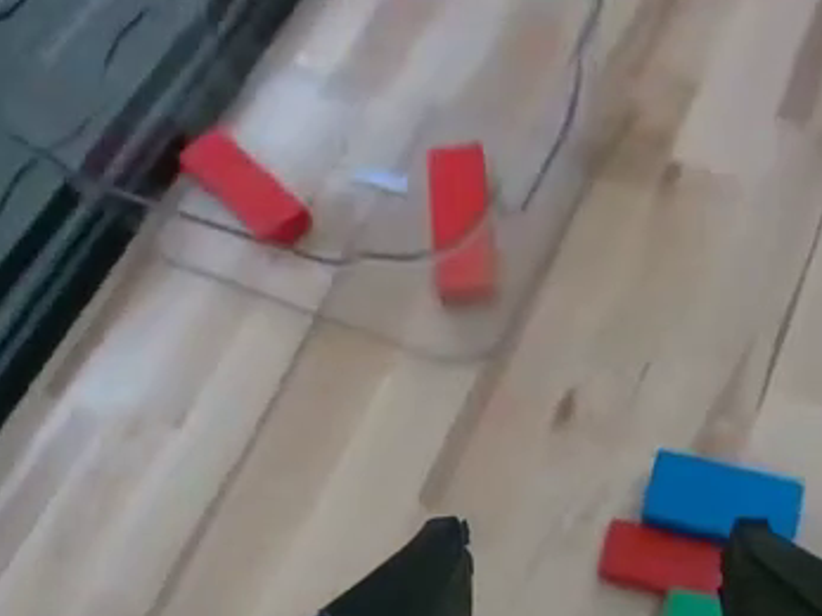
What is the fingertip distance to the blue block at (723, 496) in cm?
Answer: approx. 20.9 centimetres
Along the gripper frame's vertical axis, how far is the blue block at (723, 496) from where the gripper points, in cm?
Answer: 7.9 centimetres down
